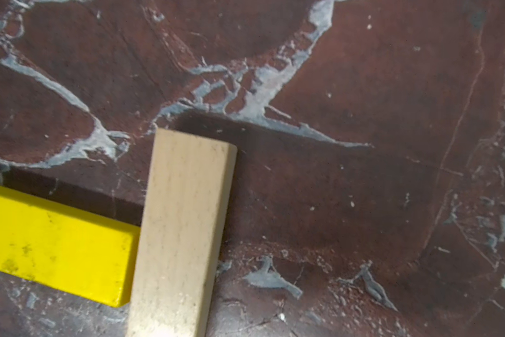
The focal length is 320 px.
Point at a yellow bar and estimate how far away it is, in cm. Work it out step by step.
Location: (16, 233)
Opposite edges: (17, 276), (40, 198)
Apparent size = √((40 - 17)² + (276 - 198)²) = 81 px
Physical size ≈ 3.2 cm
Distance = focal length · physical size / apparent size = 320 · 3.2 / 81 = 12.6 cm
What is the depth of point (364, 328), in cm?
14.0
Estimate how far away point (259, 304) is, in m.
0.143
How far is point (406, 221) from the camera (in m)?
0.135
